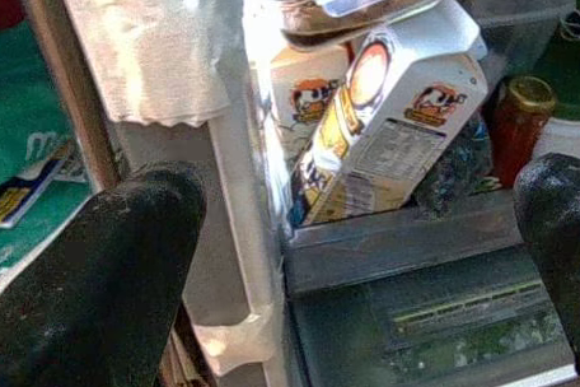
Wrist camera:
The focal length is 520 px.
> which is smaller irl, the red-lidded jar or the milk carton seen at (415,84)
The red-lidded jar
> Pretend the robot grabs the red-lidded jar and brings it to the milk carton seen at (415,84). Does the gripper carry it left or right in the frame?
Left
